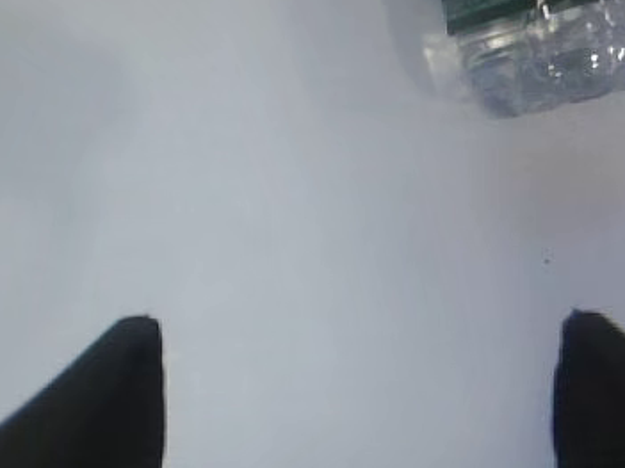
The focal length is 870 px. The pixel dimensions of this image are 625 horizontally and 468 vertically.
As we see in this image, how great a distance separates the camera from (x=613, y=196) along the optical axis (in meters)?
0.30

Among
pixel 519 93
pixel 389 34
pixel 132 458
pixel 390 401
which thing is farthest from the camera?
pixel 390 401

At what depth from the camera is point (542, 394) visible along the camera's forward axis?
31.3 centimetres

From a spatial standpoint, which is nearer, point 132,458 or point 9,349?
point 132,458

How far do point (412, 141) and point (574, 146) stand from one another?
56mm

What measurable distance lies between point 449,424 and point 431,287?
0.05m

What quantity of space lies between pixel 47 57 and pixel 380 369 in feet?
0.52

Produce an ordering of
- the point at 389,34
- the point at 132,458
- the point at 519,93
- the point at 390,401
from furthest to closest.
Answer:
the point at 390,401 → the point at 389,34 → the point at 519,93 → the point at 132,458

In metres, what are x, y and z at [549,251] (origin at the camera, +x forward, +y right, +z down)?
(0.305, 0.083, 0.006)

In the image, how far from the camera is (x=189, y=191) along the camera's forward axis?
0.31 m

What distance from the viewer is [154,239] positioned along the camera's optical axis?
0.31 m

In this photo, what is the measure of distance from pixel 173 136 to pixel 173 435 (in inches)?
4.18

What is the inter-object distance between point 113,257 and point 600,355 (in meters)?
0.23

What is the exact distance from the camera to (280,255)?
31.0 centimetres

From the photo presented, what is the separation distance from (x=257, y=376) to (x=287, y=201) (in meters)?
0.06

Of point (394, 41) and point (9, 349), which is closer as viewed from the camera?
point (394, 41)

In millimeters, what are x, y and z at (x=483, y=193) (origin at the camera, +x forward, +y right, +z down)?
(303, 60, -14)

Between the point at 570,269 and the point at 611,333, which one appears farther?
the point at 570,269

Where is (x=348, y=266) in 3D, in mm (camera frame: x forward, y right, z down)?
(309, 13, 11)

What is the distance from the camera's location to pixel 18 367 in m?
0.32

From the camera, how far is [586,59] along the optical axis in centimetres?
24.1

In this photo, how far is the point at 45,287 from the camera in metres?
0.32

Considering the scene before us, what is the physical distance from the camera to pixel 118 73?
302 millimetres
